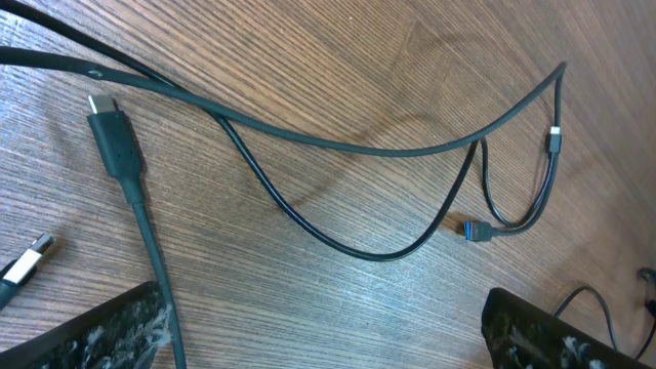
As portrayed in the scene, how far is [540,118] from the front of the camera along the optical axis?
27.2 cm

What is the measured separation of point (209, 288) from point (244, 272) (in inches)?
0.66

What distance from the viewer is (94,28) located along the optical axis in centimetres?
12.1

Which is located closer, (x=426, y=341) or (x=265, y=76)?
(x=265, y=76)

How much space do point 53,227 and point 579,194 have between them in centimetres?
39.5

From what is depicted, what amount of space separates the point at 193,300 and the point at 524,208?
0.255m

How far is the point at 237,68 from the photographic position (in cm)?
14.8

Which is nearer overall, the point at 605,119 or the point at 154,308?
the point at 154,308

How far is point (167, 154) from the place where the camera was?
0.137 m

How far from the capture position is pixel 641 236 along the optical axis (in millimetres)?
405

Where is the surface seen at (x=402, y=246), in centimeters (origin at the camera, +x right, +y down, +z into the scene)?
(4.6, 3.8, 20.7)

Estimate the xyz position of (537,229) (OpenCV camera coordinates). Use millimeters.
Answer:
(180, 38, 285)

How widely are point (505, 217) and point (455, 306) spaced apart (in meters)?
0.081

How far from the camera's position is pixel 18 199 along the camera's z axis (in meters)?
0.115

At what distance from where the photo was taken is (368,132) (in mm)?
187

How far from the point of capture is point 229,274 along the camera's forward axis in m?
0.154

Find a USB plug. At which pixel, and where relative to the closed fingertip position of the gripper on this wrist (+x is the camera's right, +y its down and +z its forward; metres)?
[116,138], offset (-0.078, -0.051, 0.027)

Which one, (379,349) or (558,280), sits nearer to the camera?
(379,349)
